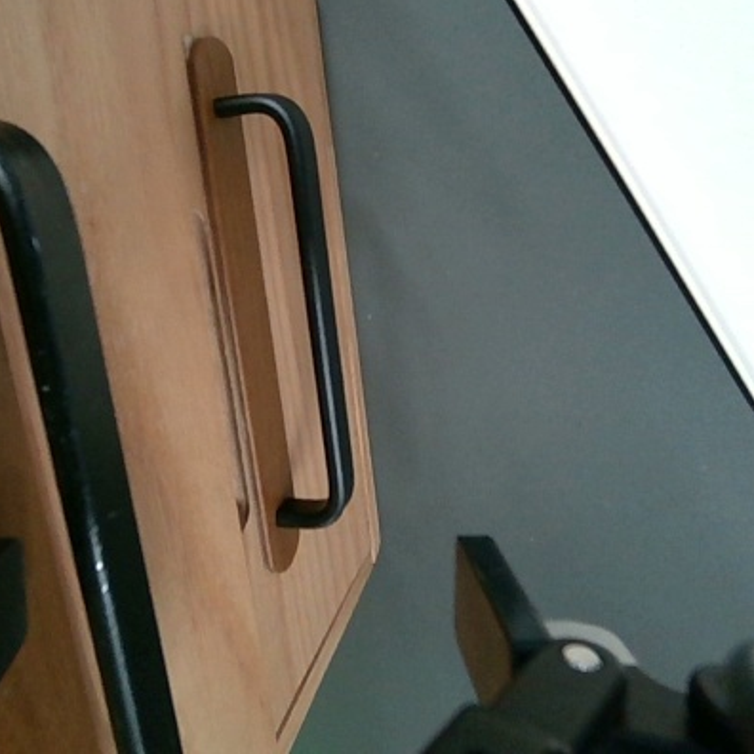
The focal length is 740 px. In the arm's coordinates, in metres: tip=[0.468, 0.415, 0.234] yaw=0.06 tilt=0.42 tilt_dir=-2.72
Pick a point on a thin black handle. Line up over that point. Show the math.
Thin black handle: pixel (299, 515)
Going straight down, the gripper lands at: (448, 273)
Error right in the image ≈ -0.033 m
Error up in the image ≈ -0.071 m
Image right, in the arm's axes = (cos(yaw), sin(yaw)) = (cos(0.06), sin(0.06)) = (0.998, 0.060)
Image up, in the arm's axes = (-sin(yaw), cos(yaw)) = (-0.060, 0.998)
Move = error right · image right + error up · image up = -0.033 · (0.998, 0.060) + (-0.071) · (-0.060, 0.998) = (-0.029, -0.073) m
Goal = tip + move = (0.468, 0.415) + (-0.029, -0.073) = (0.439, 0.342) m
Length of the move = √((-0.029)² + (-0.073)²) = 0.079 m
Already lined up (within 0.02 m)? 0.079 ≥ 0.02, so no
